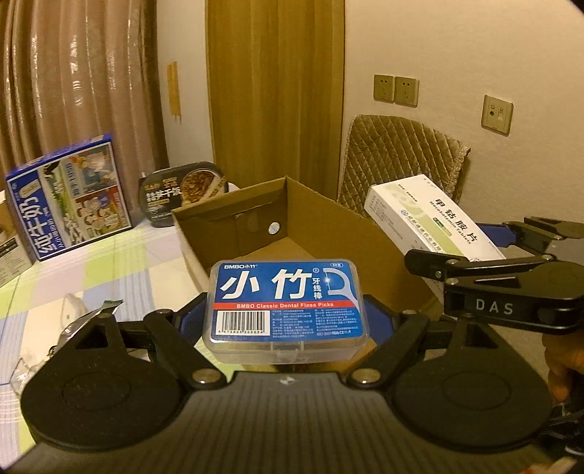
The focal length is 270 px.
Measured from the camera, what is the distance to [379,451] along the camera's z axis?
3.5 centimetres

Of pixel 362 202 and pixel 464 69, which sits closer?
pixel 464 69

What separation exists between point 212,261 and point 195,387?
0.415 m

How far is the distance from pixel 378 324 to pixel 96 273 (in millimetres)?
527

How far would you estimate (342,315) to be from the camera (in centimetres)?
11.9

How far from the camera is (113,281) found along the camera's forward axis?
421 millimetres

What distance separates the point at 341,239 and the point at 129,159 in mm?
1305

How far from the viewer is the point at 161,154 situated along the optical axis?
134.0 centimetres

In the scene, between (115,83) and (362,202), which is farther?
(115,83)

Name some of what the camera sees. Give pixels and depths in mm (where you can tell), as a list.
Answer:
- blue milk carton box [69,193]: 438 mm
- open cardboard box [256,226]: 471 mm
- clear dental floss pick box [285,303]
- dark ready-meal tray [183,193]: 564 mm
- checked tablecloth [120,266]: 455 mm
- quilted chair [398,160]: 728 mm

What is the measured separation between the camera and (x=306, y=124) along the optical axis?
0.852 m

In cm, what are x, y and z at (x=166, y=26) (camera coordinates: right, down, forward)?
(-50.7, -87.3, 82.3)

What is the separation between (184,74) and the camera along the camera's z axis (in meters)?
0.763

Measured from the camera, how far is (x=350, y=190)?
91.2cm

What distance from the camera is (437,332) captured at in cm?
7.9

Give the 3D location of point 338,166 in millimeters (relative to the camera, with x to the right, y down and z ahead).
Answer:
(200, -251, 1014)

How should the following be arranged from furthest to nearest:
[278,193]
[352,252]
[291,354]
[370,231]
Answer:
[278,193] > [352,252] > [370,231] > [291,354]

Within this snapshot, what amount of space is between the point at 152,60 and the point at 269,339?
1.494 meters
